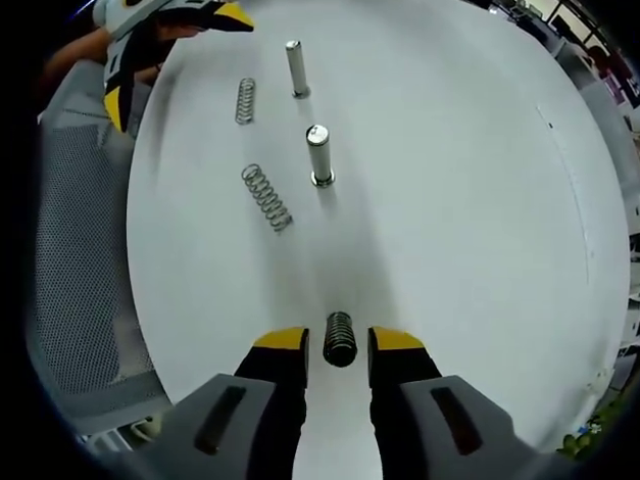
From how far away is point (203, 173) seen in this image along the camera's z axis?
161mm

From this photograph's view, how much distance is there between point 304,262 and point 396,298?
2.69 inches

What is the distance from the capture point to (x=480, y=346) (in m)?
0.128

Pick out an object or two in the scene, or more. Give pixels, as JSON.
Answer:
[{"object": "sprung pin", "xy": [340, 340]}]

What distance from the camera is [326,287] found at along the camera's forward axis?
0.471 feet

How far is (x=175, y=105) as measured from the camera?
7.01 inches

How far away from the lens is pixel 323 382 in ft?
0.442

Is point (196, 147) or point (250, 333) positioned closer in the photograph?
point (250, 333)

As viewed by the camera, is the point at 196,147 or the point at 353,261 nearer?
the point at 353,261

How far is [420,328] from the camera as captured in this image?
0.135 m

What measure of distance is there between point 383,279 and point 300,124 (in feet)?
0.453

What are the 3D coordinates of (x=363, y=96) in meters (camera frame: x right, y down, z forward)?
(0.038, -0.129, 0.161)

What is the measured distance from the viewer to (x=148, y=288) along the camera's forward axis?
0.153 meters

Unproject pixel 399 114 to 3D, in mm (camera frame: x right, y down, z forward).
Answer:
(69, -109, 156)

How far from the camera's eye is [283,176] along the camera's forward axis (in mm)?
155

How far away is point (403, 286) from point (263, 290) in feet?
0.321

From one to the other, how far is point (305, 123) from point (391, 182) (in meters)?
0.085
